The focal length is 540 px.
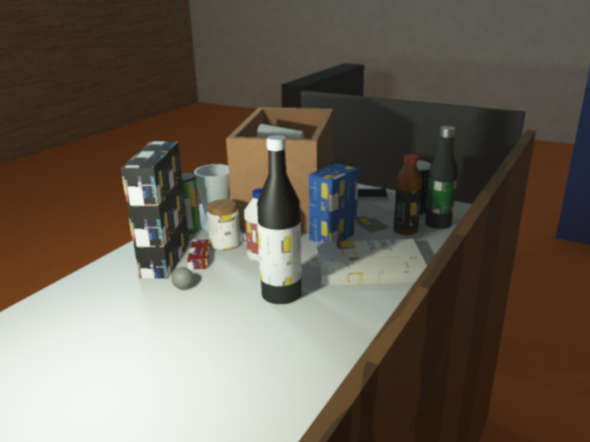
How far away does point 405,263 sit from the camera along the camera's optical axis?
3.534ft

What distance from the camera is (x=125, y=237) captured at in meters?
2.785

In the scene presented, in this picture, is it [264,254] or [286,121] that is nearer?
[264,254]

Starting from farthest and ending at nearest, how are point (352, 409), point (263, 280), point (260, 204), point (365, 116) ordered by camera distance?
point (365, 116) > point (263, 280) > point (260, 204) > point (352, 409)

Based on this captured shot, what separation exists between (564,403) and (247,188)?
1.212 metres

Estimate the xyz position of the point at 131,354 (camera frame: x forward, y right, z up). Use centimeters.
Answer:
(86.6, -26.0, -21.3)

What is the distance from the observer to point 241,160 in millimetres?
1208

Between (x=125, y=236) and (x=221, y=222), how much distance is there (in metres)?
1.796

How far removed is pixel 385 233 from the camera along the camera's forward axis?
1249 mm

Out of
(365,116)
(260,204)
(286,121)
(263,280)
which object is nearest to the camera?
(260,204)

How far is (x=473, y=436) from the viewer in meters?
1.384

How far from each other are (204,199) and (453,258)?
2.447 feet

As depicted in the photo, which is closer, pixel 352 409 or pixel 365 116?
pixel 352 409

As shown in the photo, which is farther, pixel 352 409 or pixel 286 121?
pixel 286 121

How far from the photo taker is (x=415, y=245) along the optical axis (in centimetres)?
114.6

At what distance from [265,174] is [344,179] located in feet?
0.593

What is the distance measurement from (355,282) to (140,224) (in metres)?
0.426

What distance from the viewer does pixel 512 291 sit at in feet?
7.424

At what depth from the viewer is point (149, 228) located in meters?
1.034

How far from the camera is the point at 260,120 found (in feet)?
4.702

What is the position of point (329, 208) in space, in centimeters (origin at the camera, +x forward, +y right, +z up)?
(115.2, 7.2, 2.6)

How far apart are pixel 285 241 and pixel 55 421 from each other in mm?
438

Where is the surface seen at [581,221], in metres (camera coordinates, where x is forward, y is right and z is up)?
(2.601, 1.353, 0.000)
